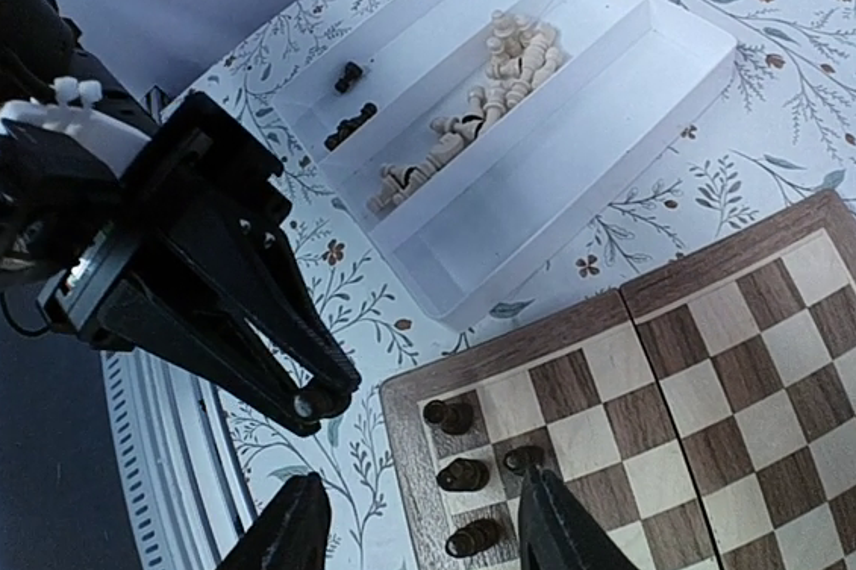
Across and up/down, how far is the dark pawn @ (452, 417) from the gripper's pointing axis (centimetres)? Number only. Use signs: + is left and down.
-1.8, 9.4
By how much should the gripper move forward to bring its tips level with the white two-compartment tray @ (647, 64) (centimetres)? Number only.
28.6
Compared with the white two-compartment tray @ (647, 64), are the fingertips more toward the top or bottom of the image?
bottom
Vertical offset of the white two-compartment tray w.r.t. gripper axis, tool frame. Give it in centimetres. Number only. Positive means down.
-5.5
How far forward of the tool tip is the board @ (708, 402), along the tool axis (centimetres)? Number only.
9.2
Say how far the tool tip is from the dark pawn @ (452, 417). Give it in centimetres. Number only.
14.8
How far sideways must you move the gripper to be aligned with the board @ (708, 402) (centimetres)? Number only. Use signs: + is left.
-13.9
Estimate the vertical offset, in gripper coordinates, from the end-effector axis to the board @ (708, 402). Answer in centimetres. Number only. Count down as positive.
7.5
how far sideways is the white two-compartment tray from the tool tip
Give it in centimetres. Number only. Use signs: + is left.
-16.7
